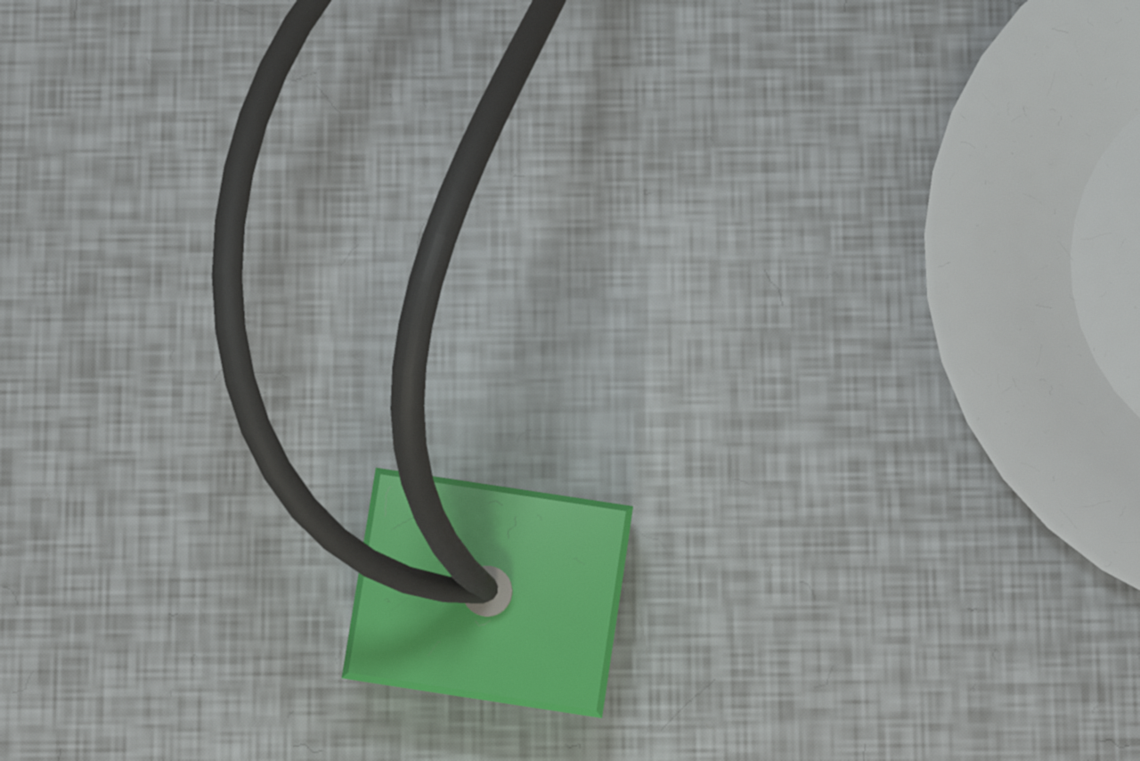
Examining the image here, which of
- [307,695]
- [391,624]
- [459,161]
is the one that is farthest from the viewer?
[307,695]

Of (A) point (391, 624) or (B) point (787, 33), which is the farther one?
(B) point (787, 33)

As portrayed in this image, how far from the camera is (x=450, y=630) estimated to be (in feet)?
2.169

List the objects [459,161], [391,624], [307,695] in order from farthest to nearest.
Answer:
[307,695] → [391,624] → [459,161]

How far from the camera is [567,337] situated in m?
0.730

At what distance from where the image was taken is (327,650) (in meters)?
0.718

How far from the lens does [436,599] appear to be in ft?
2.060

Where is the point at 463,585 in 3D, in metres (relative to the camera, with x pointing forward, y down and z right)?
(0.633, 0.058, -0.030)

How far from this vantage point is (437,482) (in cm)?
66.7

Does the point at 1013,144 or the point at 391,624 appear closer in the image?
the point at 391,624

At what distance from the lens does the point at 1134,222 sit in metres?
0.729

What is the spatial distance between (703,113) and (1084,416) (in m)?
0.158

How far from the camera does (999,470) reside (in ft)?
2.293

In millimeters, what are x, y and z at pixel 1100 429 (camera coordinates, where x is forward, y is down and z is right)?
(716, 16, 169)

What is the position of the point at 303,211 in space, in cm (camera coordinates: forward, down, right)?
(73.7, -5.5, -8.8)

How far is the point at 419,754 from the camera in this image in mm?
713

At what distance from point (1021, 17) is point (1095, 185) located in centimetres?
6.1

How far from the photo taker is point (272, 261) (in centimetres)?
73.5

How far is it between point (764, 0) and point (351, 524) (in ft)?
0.723

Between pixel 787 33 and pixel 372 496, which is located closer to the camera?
pixel 372 496

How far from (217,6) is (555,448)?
18.6 cm

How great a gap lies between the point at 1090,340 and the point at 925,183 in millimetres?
74

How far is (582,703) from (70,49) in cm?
28.0
